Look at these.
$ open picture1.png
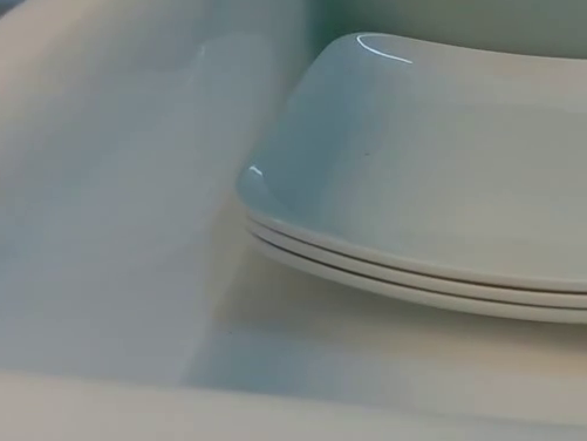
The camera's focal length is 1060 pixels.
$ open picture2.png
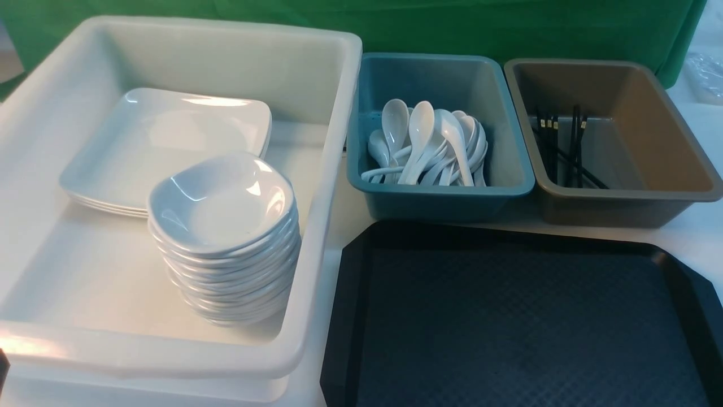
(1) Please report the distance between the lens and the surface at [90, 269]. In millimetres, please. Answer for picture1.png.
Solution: Around 315 mm
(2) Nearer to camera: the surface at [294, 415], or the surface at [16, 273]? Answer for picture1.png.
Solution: The surface at [294, 415]
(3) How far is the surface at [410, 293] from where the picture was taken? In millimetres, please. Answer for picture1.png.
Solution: Around 379 mm
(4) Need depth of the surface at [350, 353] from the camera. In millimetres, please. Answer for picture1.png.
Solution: Around 392 mm
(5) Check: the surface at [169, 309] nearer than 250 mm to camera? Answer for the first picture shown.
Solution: No
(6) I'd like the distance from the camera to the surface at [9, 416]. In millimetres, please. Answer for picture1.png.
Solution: Around 164 mm
